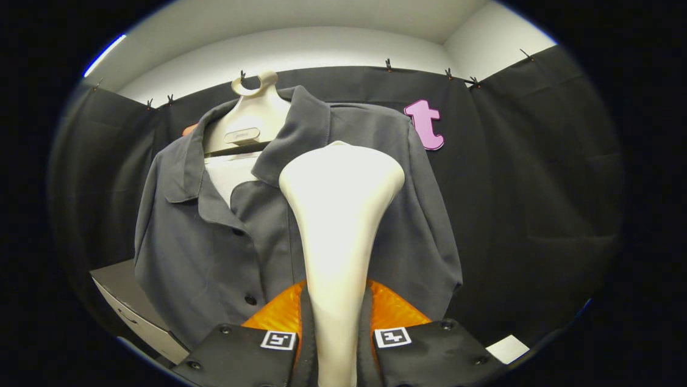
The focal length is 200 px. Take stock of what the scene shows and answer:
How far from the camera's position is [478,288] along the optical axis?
2.550 feet

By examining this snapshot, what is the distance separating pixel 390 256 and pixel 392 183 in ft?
0.32

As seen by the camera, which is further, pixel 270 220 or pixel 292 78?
pixel 292 78

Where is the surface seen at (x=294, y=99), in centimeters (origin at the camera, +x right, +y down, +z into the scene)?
(-5.8, -13.1, 21.1)

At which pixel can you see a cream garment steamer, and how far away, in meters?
(339,213), 0.118 meters

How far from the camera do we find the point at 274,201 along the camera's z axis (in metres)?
0.20

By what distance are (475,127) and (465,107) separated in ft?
0.49

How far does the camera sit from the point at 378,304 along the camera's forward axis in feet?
0.31

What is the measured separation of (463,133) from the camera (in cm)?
85.5

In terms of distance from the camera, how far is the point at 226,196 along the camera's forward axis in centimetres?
20.0

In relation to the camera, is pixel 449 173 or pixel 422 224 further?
pixel 449 173

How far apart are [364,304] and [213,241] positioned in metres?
0.19

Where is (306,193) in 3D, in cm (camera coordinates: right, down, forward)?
(-2.4, 0.0, 12.6)

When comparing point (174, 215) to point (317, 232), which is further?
point (174, 215)

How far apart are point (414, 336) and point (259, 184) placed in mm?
200

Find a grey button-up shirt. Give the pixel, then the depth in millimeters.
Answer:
[208,244], 189 millimeters

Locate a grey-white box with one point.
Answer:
(131,311)

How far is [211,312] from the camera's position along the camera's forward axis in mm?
178

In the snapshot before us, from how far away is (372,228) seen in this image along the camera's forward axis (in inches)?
4.88

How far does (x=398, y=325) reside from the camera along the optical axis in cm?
7.1

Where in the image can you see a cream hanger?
(252, 113)
